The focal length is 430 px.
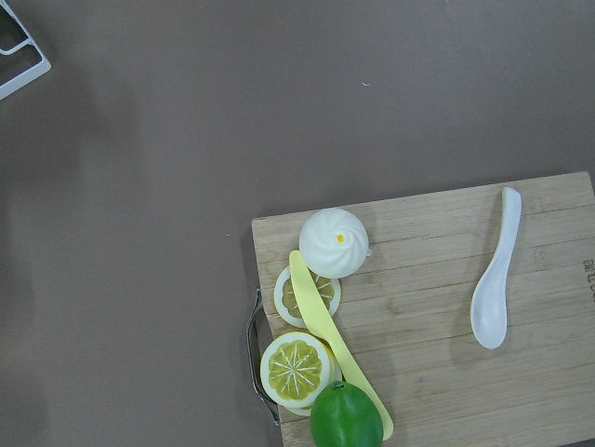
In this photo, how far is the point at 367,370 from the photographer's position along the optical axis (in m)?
0.370

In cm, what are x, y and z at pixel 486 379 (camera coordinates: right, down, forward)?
(16.5, 13.4, 37.8)

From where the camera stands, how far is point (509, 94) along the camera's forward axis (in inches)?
17.28

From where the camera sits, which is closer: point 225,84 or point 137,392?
point 137,392

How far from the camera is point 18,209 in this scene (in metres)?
0.381

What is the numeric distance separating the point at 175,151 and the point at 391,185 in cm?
20.6

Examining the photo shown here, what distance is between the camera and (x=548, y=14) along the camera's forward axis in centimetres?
45.6

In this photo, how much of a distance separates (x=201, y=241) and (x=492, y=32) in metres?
0.365

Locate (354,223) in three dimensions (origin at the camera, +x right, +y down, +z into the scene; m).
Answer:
(0.047, -0.002, 0.355)

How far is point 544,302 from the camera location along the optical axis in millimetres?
393

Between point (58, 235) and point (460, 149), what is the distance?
38.3 centimetres

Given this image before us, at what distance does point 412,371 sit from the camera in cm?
37.3

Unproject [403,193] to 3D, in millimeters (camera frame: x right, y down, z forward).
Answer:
(101, -31, 413)

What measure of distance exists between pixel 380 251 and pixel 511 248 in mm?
118

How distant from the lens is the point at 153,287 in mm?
380

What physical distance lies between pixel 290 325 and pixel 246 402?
77mm

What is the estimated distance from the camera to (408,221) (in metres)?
0.394

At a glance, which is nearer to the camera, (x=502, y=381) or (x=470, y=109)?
(x=502, y=381)

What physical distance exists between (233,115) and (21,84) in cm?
19.6

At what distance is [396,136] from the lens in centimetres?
42.2

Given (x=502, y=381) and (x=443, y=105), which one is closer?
(x=502, y=381)
